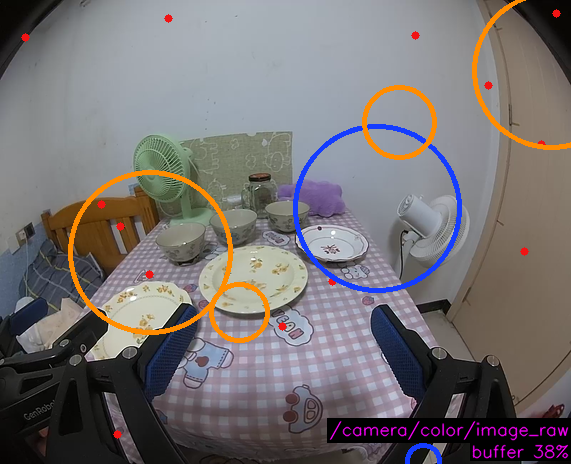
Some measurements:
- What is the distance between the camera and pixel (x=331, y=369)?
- approx. 26.3 cm
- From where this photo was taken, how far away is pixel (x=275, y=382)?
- approx. 25.0 cm
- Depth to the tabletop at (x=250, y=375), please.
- approx. 25.9 cm
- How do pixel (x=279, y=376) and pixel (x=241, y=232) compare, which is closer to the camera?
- pixel (x=279, y=376)
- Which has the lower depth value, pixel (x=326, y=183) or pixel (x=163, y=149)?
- pixel (x=163, y=149)
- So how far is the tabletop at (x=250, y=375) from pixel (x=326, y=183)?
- approx. 62.8 cm
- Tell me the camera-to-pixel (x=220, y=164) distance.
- approx. 72.7 cm
